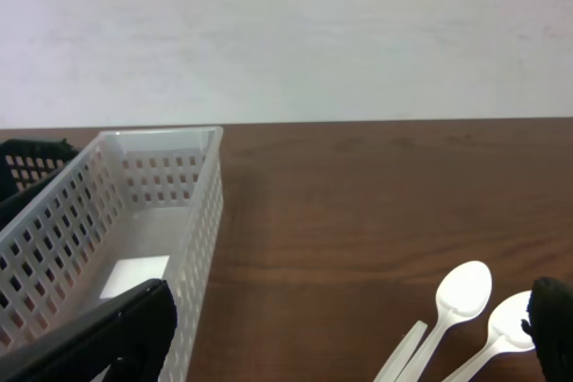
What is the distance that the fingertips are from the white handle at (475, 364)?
21.0cm.
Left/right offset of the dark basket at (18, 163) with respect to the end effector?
Left by 32.8cm.
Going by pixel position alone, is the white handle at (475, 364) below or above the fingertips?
Below.
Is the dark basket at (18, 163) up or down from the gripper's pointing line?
Down.
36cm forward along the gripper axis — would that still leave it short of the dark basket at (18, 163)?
No.
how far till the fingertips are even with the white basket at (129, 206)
28.3cm.
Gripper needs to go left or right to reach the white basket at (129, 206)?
Left.
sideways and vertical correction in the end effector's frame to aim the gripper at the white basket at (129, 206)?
Left by 23.6cm, down by 13.3cm.
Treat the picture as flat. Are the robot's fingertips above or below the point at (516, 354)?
Above.
